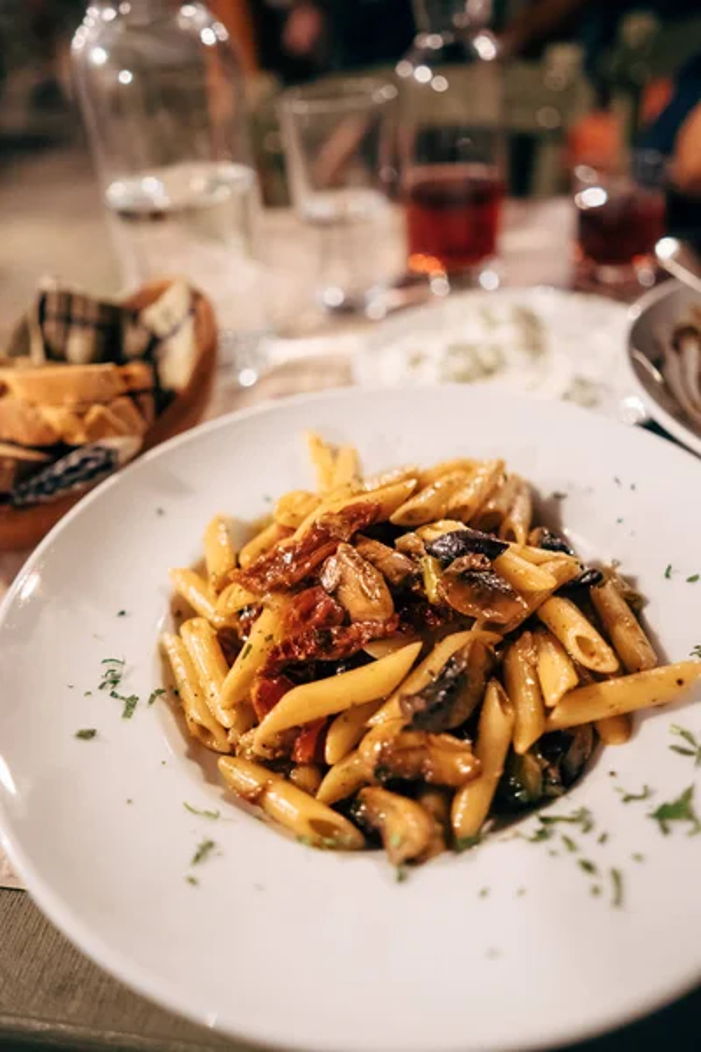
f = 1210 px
Question: Tell me how far into the scene the penne noodle near (337,695) sits, measured from the camera. Measure in metres.
Answer: 0.379

Question: What margin of depth does the glass of red wine near (621,218) have over the penne pasta near (403,654)? Measure in metres.
Answer: 0.259

Question: Which one is farther, camera-wise: the sliced mushroom near (423,758) or the drinking glass near (346,184)?
Answer: drinking glass

Question: How far from the camera would you say the spot at (309,581) is? Measure in metres.
Answer: 0.403

Question: distance from camera to the spot at (552,849)? Measure in metres.
Answer: 0.331

Question: Which is nearer in depth, the spot at (148,86) or the spot at (104,395)?
Answer: spot at (104,395)

